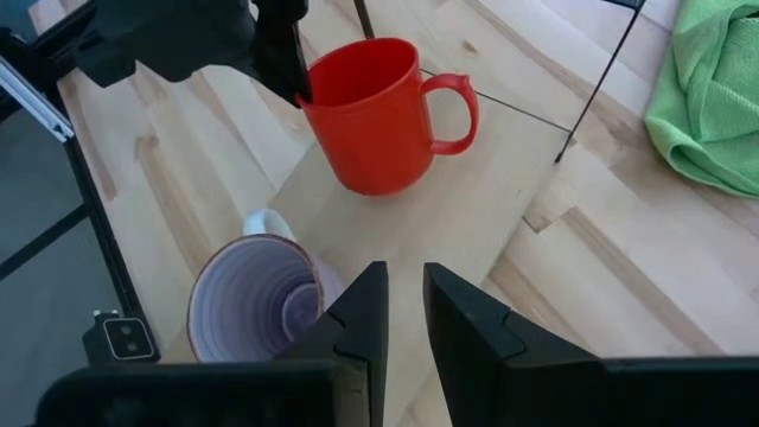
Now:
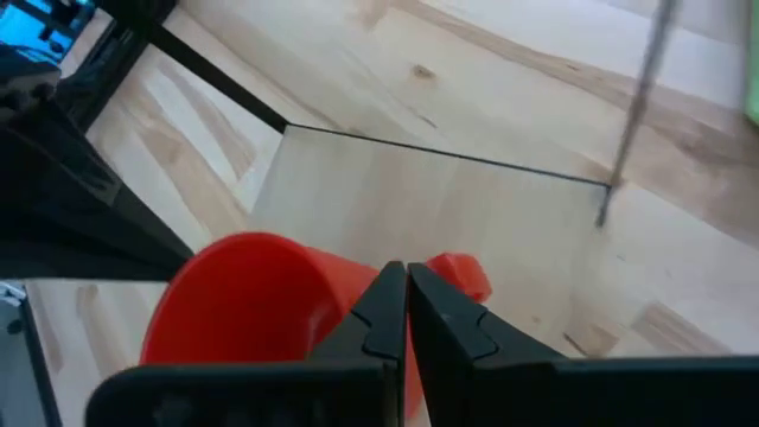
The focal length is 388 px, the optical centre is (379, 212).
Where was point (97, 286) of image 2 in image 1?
[159, 139]
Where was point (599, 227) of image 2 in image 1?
[556, 162]
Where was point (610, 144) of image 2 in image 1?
[573, 120]
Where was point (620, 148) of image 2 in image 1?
[578, 124]
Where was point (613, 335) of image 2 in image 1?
[550, 220]
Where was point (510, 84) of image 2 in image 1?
[524, 71]
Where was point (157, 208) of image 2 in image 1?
[228, 90]
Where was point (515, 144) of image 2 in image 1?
[519, 107]
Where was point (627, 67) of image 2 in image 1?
[593, 80]
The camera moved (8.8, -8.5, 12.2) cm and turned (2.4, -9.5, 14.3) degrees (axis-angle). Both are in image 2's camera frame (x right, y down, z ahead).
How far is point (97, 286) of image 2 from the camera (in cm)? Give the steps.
In image 1: (159, 139)
Lens distortion: small
Without the rotation = (159, 139) rotated by (-2.4, 9.5, -14.3) degrees = (229, 205)
Disparity in x = 229 - 97 = 132 px
Pixels from centre = 229 - 379 = -150 px
Depth = (focal length * move right - pixels from centre * move ahead) / disparity = (388 * 8.8 - (-150) * 12.2) / 132 = (3414.4 - (-1830)) / 132 = 5244.4 / 132 = 39.7 cm
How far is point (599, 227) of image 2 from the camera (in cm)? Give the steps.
In image 1: (556, 162)
Lens distortion: small
Without the rotation = (556, 162) rotated by (-2.4, 9.5, -14.3) degrees = (620, 120)
Disparity in y = 120 - 227 = -107 px
Pixels from centre = 120 - 212 = -92 px
Depth = (focal length * move down - pixels from centre * move ahead) / disparity = (388 * (-8.5) - (-92) * 12.2) / (-107) = (-3298 - (-1122.4)) / (-107) = -2175.6 / (-107) = 20.3 cm
